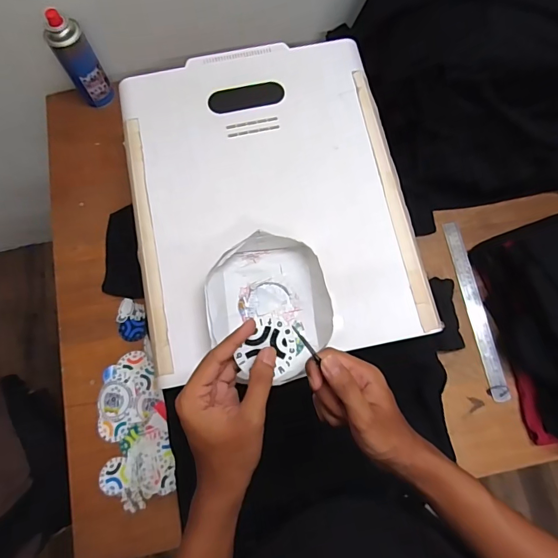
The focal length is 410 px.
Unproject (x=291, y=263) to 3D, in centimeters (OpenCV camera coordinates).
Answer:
(1.7, -2.2, 58.8)

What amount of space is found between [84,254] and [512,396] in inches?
31.71

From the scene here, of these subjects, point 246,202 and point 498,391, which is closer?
point 246,202

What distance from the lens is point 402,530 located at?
1.384 feet

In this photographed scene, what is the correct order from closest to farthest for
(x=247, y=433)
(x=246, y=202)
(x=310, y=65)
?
1. (x=247, y=433)
2. (x=246, y=202)
3. (x=310, y=65)

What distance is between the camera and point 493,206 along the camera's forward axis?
0.80m

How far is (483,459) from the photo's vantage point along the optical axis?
0.69 meters

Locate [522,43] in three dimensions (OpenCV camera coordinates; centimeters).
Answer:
(32.9, -31.9, 55.7)

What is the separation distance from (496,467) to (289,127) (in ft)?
2.11

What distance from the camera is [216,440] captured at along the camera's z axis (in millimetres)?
346

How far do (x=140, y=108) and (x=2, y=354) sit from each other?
1292mm

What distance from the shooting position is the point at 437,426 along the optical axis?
2.185ft

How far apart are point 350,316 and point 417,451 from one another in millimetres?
217

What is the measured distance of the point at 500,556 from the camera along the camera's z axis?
1.203 ft

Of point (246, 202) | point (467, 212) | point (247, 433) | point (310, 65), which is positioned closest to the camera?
point (247, 433)

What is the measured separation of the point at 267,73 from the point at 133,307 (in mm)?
467

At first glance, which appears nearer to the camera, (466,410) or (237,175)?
(237,175)

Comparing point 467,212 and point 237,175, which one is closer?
point 237,175

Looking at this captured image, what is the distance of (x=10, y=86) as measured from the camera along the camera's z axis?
1632 mm

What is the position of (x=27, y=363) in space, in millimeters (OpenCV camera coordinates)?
(-927, 311, 1503)

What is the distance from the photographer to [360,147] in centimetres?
63.3

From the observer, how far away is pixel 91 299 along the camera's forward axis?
74.4cm

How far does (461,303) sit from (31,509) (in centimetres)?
93.8
